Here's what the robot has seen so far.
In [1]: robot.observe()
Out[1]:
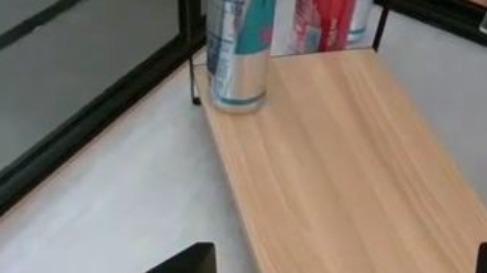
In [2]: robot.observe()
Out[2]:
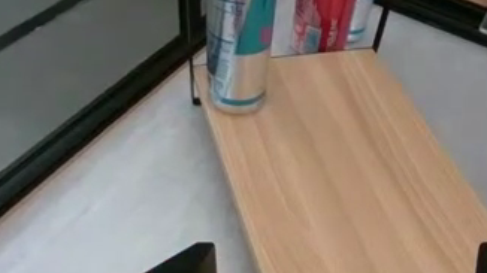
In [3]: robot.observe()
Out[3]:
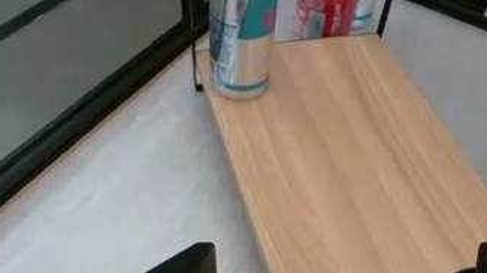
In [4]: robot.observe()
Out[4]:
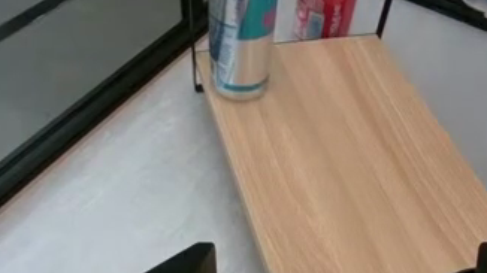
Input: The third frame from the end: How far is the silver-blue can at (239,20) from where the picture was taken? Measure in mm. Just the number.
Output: 367
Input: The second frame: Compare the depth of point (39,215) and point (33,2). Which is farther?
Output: point (33,2)
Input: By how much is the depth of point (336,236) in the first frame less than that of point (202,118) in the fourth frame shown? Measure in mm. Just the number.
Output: 129
